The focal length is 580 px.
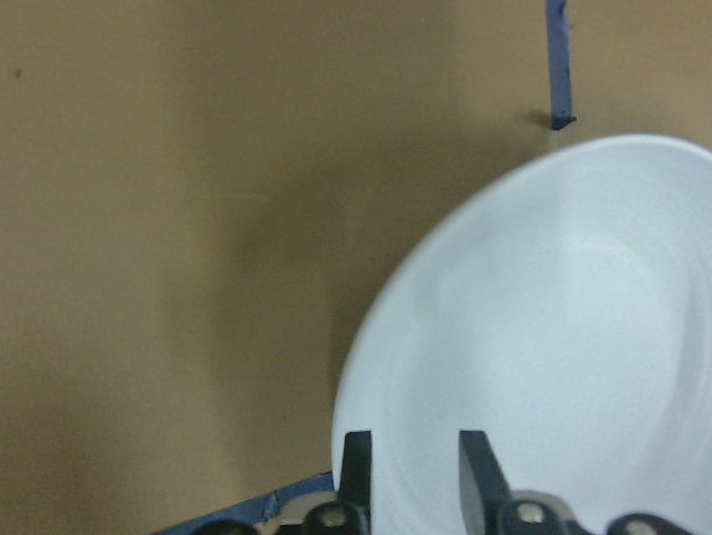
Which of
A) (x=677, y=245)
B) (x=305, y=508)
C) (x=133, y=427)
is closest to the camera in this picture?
(x=305, y=508)

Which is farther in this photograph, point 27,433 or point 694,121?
point 694,121

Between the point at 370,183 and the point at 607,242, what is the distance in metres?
0.105

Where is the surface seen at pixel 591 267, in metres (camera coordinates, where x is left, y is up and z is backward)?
(-0.096, 0.000, -0.234)

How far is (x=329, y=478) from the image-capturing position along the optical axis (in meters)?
0.214

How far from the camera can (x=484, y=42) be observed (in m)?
0.206

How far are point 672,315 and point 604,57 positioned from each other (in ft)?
0.381

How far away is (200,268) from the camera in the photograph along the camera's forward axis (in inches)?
7.30

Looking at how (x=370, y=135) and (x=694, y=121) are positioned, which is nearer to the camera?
(x=370, y=135)

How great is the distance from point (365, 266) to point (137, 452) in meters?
0.097

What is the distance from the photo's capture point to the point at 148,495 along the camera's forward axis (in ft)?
0.631

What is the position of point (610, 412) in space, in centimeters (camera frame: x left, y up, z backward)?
(-11.3, -6.4, -25.3)

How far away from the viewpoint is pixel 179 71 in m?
0.173

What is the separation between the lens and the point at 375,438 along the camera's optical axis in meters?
0.209

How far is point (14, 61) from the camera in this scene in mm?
158

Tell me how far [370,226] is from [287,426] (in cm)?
7.7

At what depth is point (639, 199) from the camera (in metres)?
0.226

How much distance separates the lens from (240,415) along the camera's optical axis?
0.199 m

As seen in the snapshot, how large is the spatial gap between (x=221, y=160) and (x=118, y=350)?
0.221 feet

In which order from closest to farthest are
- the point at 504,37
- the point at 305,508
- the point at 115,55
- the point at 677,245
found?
the point at 305,508
the point at 115,55
the point at 504,37
the point at 677,245

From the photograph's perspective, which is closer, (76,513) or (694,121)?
(76,513)

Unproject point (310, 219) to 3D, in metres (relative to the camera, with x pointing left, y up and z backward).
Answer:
(0.015, 0.016, -0.195)
